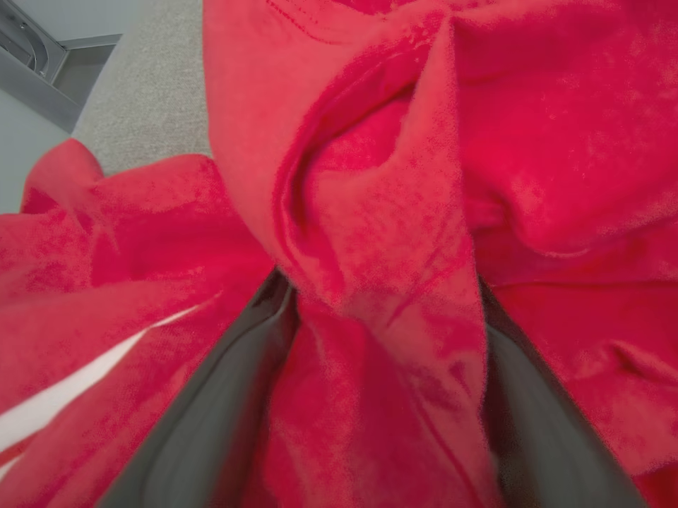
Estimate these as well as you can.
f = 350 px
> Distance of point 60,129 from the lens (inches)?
20.8 in.
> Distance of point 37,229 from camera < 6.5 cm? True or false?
False.
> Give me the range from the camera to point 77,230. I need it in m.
0.137 m.
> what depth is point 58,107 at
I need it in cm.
51.4 cm.
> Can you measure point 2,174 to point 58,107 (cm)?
12.5 cm.
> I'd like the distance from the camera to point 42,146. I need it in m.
0.509 m.
